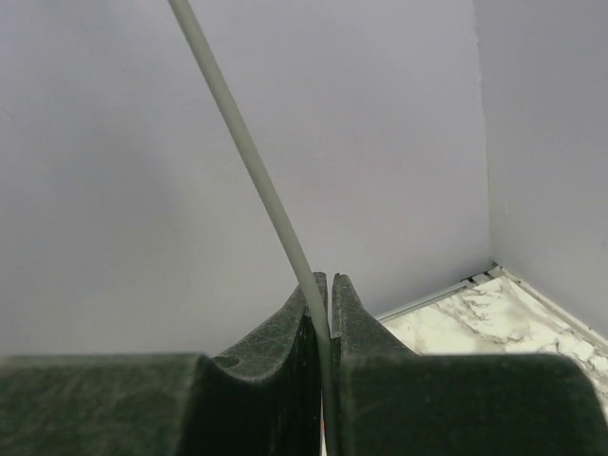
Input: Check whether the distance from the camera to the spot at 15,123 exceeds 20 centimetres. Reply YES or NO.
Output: YES
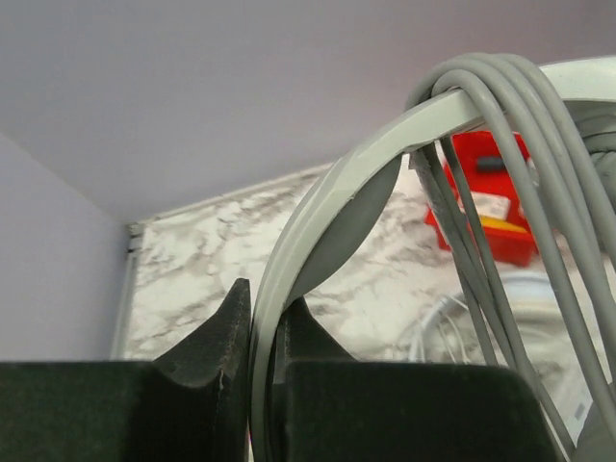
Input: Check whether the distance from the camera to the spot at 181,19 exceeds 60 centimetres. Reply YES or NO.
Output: NO
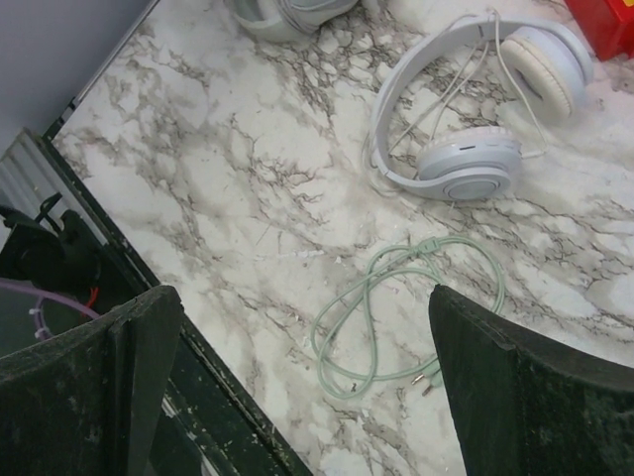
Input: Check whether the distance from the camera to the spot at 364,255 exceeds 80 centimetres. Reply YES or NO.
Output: NO
